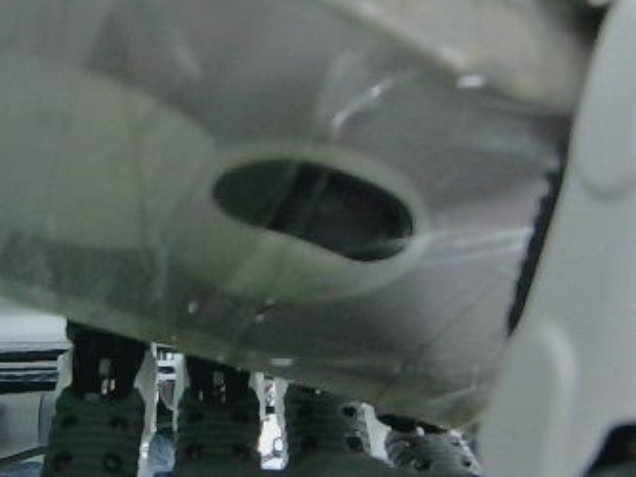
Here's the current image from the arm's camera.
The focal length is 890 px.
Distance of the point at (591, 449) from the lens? 7.8 centimeters.
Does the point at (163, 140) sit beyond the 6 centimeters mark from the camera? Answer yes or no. Yes.
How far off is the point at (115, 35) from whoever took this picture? 9.2 centimeters.
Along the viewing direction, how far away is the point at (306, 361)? 14.0 centimeters.
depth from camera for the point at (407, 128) 9.9 centimeters.
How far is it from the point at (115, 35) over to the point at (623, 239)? 5.4 centimeters.
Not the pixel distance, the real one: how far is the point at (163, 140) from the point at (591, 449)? 5.7 centimeters.
